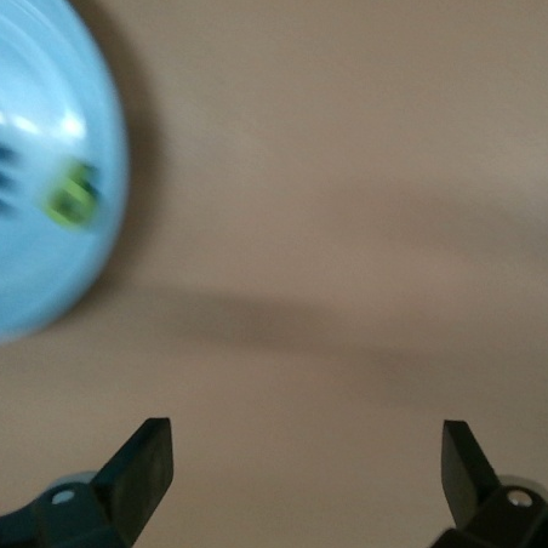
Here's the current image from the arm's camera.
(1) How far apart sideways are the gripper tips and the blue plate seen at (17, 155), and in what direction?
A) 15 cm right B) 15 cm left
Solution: B) 15 cm left
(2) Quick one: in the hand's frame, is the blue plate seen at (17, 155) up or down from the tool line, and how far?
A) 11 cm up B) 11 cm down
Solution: A) 11 cm up
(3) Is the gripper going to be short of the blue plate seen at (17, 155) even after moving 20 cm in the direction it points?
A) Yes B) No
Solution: B) No
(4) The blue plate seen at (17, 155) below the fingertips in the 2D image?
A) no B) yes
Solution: A) no
